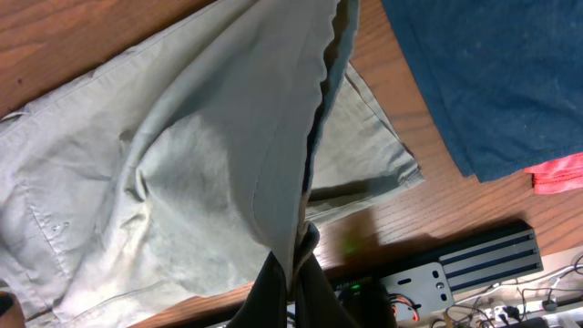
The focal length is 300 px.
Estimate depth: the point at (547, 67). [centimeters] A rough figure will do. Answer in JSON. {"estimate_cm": 27}
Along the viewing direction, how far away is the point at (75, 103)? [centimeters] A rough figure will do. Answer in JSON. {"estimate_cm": 32}
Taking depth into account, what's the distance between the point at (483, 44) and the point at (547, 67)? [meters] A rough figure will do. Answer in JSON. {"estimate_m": 0.06}
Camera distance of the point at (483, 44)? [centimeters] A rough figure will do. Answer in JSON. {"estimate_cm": 27}
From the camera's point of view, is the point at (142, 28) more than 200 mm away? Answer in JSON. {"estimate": true}
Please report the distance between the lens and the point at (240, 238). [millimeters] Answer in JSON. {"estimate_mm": 345}
